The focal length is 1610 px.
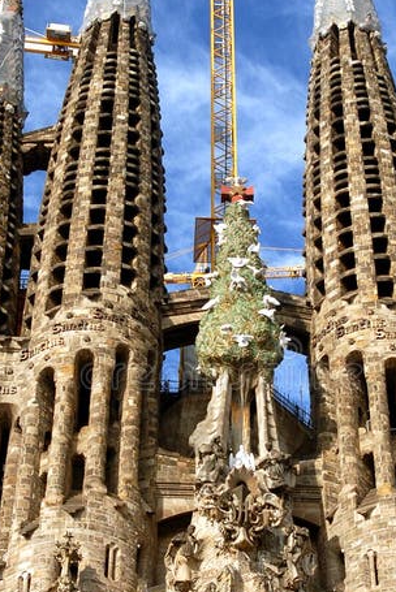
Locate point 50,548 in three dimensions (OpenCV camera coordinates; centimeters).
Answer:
(-295, 505, 3203)

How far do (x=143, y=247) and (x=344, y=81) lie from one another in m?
8.73

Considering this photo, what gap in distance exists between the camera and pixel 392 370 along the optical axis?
121 feet

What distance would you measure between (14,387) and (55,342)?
1.38 m

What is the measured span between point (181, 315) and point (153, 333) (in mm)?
2266

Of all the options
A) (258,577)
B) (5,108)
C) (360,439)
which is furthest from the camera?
(5,108)

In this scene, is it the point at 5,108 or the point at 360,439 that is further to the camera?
the point at 5,108

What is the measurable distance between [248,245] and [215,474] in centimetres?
786

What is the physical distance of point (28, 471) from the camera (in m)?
34.1

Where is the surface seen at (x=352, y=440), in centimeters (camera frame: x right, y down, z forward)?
(341, 319, 3540)

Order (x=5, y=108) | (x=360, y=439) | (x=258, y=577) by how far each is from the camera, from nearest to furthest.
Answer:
(x=258, y=577) → (x=360, y=439) → (x=5, y=108)

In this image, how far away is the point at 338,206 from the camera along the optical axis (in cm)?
4117

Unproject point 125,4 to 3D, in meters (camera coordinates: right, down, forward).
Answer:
(-2.07, -8.37, 46.65)

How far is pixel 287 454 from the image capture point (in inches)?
1302

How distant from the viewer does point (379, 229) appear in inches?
1587

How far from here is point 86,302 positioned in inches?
1457

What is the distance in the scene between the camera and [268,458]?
107 feet

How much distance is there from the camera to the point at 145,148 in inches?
1654

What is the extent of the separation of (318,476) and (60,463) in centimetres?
593

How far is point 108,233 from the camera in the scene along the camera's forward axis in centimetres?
3892

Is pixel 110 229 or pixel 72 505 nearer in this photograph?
pixel 72 505

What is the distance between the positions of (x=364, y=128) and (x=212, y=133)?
13.1 meters

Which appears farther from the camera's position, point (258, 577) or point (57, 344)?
point (57, 344)
